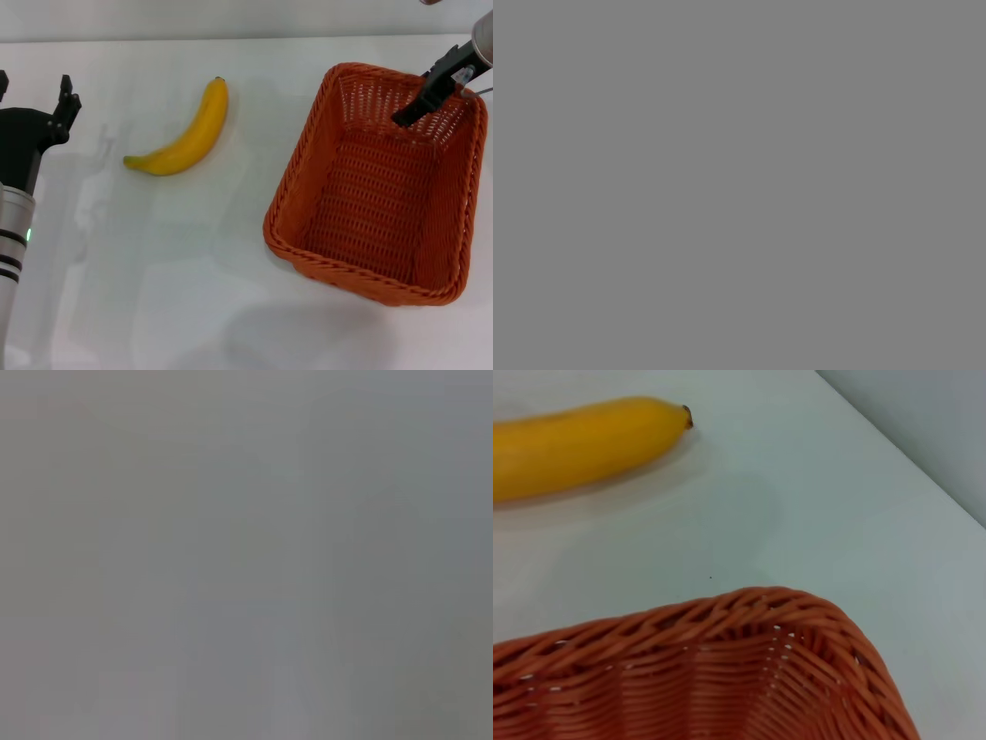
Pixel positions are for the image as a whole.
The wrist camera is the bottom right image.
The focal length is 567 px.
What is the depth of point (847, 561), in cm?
31.6
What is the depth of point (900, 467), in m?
0.356
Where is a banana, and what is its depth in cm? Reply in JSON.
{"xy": [546, 449], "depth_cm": 28.2}
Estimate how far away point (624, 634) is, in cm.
18.3
